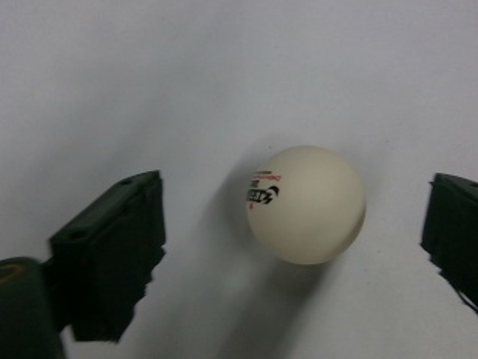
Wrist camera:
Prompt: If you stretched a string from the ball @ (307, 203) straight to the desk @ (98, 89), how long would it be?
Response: 9.6 centimetres

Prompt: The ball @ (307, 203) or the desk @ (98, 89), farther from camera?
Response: The desk

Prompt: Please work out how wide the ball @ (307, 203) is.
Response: 3.8 centimetres

